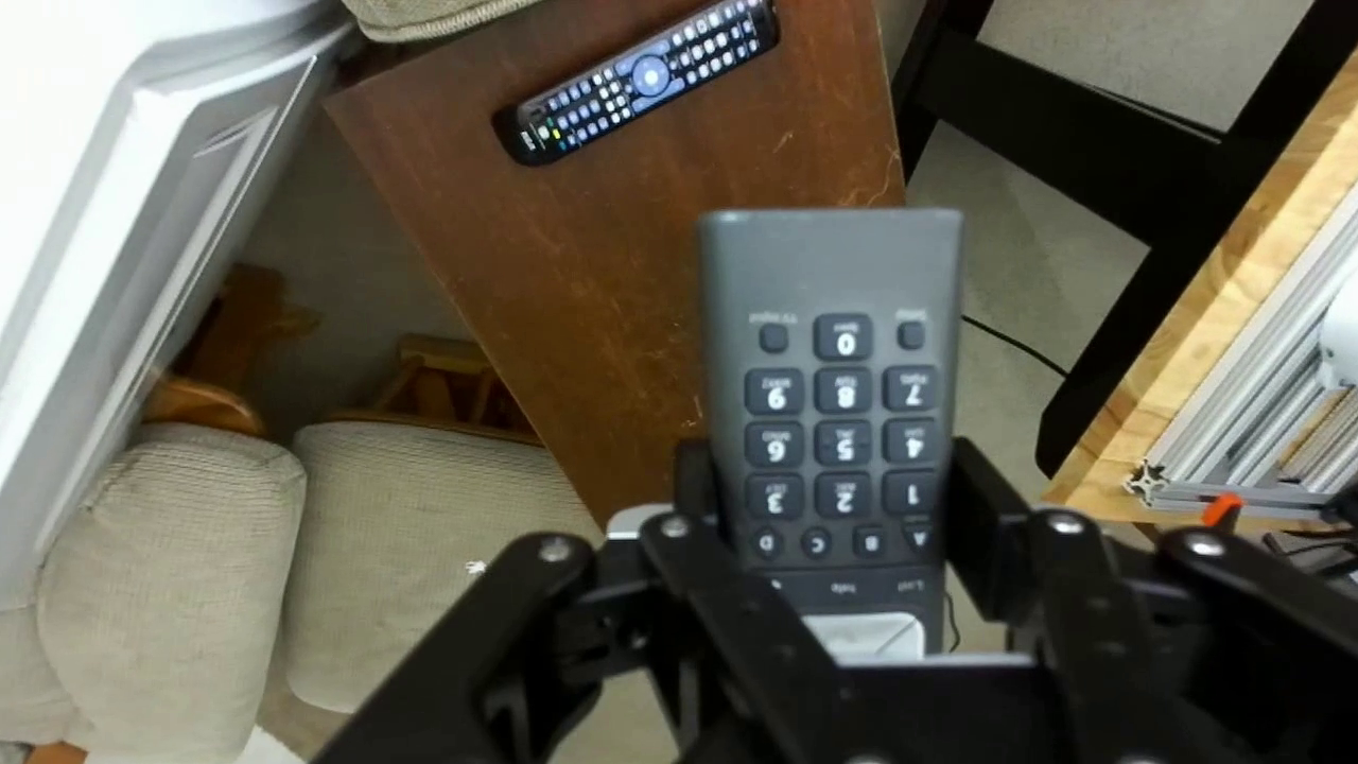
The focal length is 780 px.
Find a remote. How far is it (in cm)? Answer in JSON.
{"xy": [832, 265], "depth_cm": 13.7}
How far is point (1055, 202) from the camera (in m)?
1.549
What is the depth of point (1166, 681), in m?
0.085
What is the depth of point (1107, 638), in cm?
9.1
